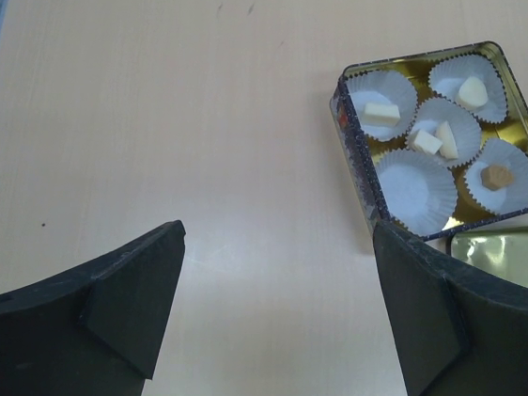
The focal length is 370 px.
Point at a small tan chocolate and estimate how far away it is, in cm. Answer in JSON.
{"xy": [495, 176], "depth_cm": 36.1}
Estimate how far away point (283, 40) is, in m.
0.398
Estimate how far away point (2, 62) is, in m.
0.360
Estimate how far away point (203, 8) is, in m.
0.398
